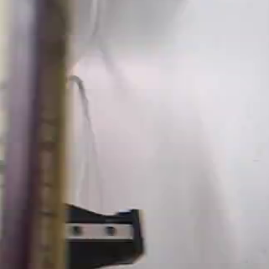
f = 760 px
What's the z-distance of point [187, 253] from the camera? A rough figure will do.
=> 41 cm
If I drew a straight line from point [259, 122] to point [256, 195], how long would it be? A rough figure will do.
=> 3 cm
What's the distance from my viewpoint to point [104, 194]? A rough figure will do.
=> 61 cm
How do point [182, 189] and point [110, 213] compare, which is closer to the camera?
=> Point [182, 189]
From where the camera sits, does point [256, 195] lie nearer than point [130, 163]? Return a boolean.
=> True
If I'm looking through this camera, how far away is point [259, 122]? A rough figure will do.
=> 33 cm
